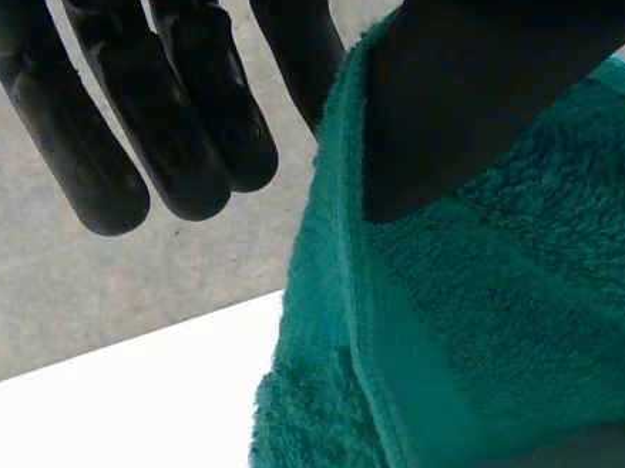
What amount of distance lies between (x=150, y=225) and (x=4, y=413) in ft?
0.768

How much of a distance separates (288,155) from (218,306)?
0.628 feet

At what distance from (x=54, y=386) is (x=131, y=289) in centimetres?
12.8

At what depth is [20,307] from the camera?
57.4cm

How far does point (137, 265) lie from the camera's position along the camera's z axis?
1.989 ft

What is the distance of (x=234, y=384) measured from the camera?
0.469m

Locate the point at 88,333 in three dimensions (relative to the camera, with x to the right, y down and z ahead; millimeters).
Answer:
(-247, 110, 599)

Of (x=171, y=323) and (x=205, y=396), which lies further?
(x=171, y=323)

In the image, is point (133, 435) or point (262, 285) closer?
point (133, 435)

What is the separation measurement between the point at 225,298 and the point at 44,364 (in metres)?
0.211

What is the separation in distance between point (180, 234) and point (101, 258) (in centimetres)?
8.9

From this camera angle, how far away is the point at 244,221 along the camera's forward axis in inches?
25.08

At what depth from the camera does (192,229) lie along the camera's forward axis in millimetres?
618

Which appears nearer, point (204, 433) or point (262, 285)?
point (204, 433)

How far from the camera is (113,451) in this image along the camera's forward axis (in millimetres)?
410

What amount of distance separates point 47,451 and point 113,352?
16.4 cm

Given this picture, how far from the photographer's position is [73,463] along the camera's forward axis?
0.406 metres

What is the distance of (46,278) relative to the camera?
578 mm

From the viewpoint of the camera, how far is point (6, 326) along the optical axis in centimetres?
57.2

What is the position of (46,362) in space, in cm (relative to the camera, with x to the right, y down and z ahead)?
(-29.1, 14.1, 58.8)

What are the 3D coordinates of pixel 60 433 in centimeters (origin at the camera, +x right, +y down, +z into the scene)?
(-21.0, 16.6, 44.9)
